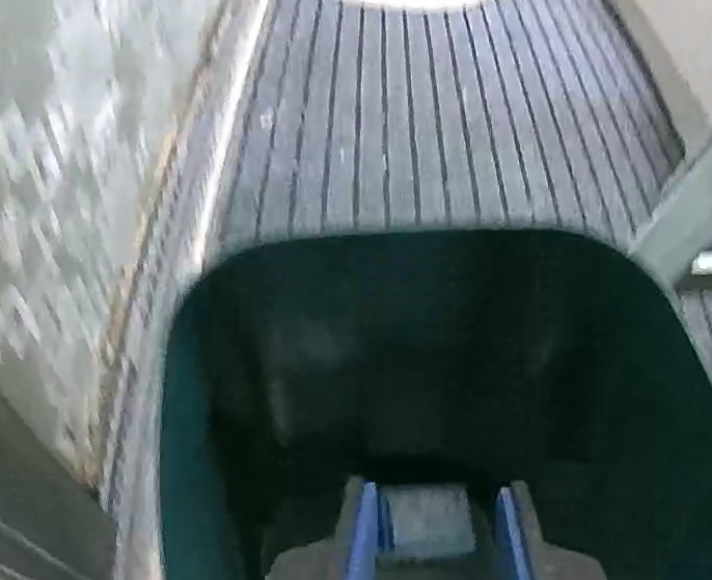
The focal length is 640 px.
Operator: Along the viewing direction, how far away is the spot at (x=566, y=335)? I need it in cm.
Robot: about 32.8 cm
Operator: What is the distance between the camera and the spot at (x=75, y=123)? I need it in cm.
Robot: about 29.9 cm
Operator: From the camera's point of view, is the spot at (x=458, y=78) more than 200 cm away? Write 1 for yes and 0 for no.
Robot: 0
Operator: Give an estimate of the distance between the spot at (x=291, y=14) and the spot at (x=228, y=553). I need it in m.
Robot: about 0.798 m
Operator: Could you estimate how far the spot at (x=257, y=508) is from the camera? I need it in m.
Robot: about 0.417 m
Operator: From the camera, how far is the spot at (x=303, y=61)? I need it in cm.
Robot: about 82.0 cm
